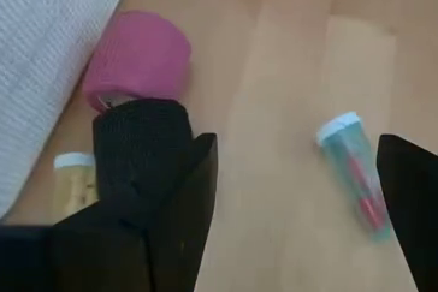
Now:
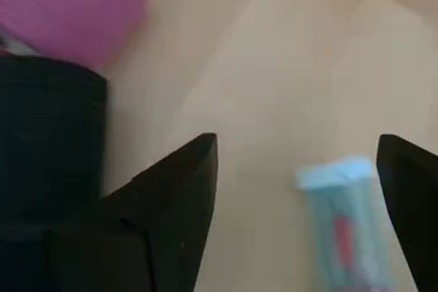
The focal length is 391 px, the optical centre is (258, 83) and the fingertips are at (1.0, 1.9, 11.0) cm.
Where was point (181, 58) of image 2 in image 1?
[221, 87]
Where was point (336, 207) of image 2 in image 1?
[344, 145]
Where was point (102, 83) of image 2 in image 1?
[183, 107]
